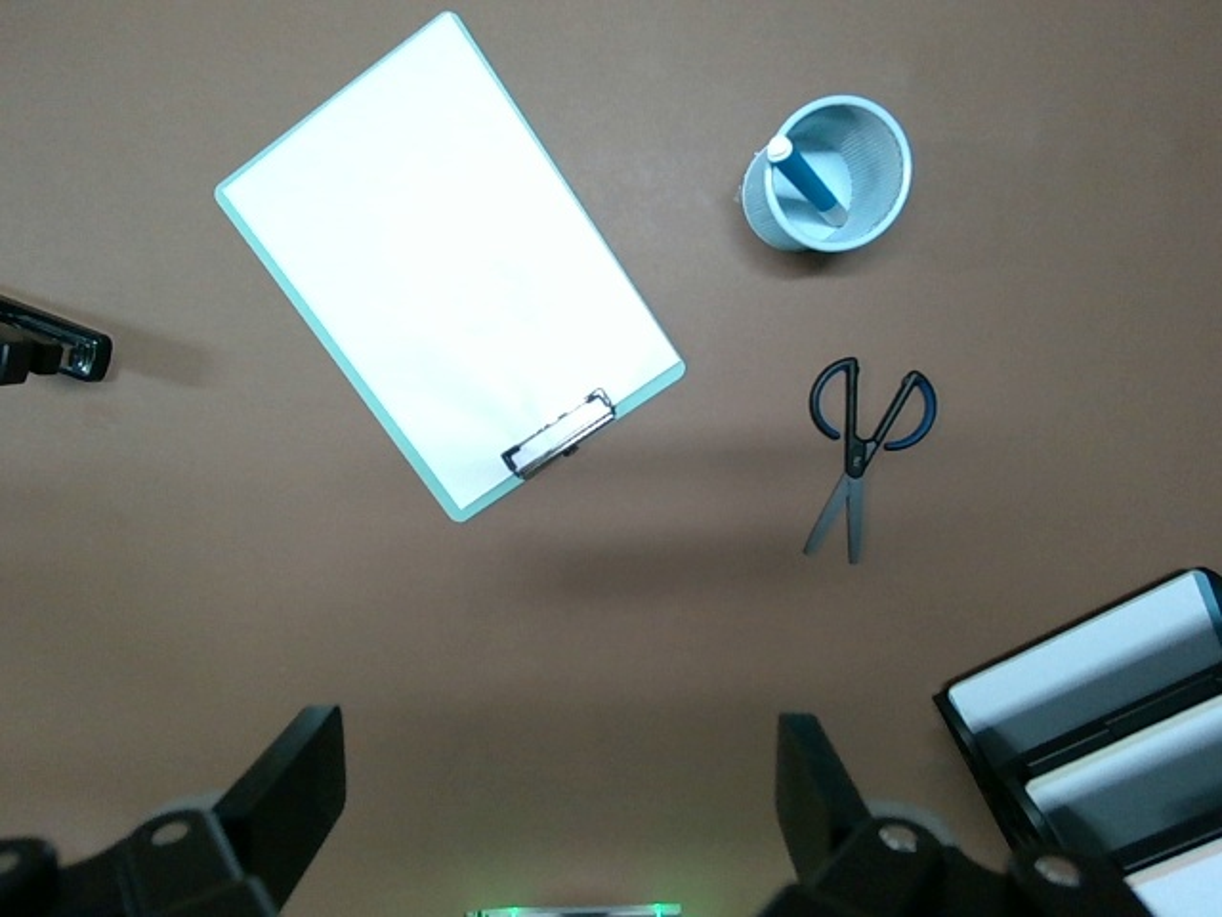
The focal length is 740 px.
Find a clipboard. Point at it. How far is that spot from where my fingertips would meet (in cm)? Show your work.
Where the fingertips would meet: at (567, 731), depth ~ 16.4 cm
Clipboard: at (413, 218), depth ~ 54.5 cm
Forward = object depth - fingertip depth = 54.5 - 16.4 = 38.1 cm
Right of the fingertips ~ -13.9 cm
Down from the fingertips ~ -24.0 cm
Distance = sqrt(forward**2 + right**2 + down**2) = sqrt(38.1**2 + (-13.9)**2 + (-24.0)**2) = 47.1 cm
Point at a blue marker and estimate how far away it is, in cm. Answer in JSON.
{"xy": [783, 153], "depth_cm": 42.8}
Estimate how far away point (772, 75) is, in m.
0.525
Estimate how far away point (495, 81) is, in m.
0.526
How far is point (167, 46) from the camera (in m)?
0.526
